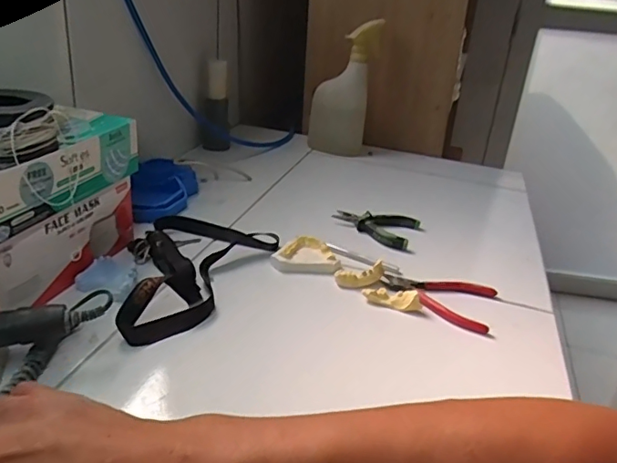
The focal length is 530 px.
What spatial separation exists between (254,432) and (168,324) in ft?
0.750

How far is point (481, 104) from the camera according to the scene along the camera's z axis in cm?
163.0

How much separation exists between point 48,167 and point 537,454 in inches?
16.86

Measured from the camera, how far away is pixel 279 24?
984mm

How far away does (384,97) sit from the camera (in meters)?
1.016

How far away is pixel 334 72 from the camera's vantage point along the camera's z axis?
1007 mm

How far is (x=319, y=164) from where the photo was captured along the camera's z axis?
39.49 inches

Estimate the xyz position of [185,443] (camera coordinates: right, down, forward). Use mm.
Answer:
(-65, 113, 282)

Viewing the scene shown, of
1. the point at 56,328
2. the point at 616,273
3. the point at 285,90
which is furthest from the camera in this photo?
the point at 616,273

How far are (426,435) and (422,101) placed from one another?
0.812 m

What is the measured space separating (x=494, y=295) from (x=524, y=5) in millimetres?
1166

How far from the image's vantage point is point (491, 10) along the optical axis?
4.728 feet

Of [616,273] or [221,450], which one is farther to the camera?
[616,273]

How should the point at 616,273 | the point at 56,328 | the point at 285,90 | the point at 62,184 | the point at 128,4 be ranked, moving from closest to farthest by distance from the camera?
the point at 56,328 → the point at 62,184 → the point at 128,4 → the point at 285,90 → the point at 616,273

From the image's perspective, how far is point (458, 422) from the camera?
285 mm

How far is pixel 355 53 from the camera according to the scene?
89.9cm

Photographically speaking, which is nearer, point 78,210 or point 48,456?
point 48,456

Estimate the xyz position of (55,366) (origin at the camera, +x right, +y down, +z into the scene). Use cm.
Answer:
(-20.8, 11.1, 43.6)

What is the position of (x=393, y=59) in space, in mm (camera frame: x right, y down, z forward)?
(154, -312, 965)

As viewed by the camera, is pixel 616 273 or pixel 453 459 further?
pixel 616 273

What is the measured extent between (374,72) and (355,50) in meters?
0.103

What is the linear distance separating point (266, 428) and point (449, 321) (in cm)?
29.7

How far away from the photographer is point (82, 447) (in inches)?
10.65
